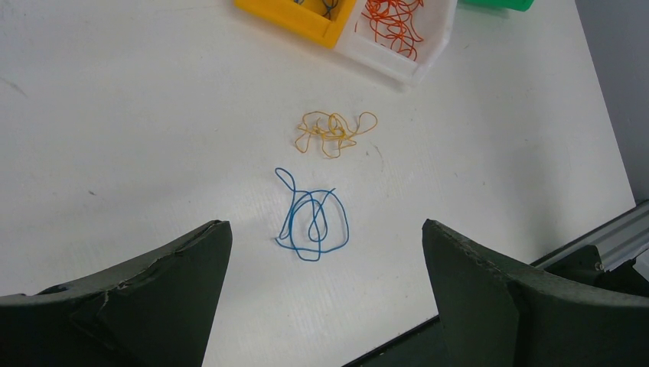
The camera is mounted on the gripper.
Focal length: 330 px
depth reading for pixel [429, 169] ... 44.2 centimetres.
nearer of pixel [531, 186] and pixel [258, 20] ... Pixel [258, 20].
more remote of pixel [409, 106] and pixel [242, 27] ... Pixel [409, 106].
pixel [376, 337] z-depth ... 39.7 centimetres.
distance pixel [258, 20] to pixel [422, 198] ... 29.5 centimetres.
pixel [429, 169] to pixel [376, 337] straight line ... 22.3 centimetres.
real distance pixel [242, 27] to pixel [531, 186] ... 46.3 centimetres.
